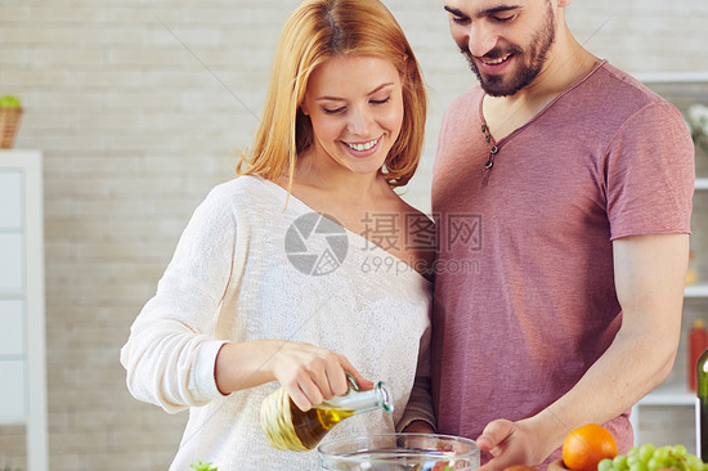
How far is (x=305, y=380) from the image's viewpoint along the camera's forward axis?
141cm

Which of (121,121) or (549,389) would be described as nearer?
(549,389)

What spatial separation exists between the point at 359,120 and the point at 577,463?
0.72m

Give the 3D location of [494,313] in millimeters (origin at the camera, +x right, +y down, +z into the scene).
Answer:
(262, 145, 1804)

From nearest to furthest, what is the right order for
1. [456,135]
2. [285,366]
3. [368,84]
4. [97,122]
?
1. [285,366]
2. [368,84]
3. [456,135]
4. [97,122]

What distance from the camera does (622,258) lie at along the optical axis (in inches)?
67.1

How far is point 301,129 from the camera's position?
74.1 inches

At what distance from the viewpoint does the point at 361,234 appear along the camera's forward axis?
184 centimetres

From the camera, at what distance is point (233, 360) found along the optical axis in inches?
61.6

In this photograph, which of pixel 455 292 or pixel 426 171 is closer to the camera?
pixel 455 292

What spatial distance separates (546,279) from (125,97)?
2.65 meters

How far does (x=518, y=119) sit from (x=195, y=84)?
2.39 metres

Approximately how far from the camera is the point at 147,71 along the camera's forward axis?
13.2ft

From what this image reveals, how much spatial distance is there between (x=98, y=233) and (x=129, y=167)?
11.6 inches

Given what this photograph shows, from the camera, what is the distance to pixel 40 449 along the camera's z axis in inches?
142

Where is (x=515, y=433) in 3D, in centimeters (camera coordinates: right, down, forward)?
(24, 30, 146)

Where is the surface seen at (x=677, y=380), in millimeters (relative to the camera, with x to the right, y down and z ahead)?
(1387, 620, 4137)

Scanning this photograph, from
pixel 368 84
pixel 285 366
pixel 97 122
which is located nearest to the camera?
pixel 285 366

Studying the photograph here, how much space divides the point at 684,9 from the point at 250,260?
312 cm

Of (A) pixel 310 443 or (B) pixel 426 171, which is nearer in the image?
(A) pixel 310 443

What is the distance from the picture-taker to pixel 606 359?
1.67 m

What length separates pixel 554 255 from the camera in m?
1.79

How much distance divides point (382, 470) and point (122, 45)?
2.93 m
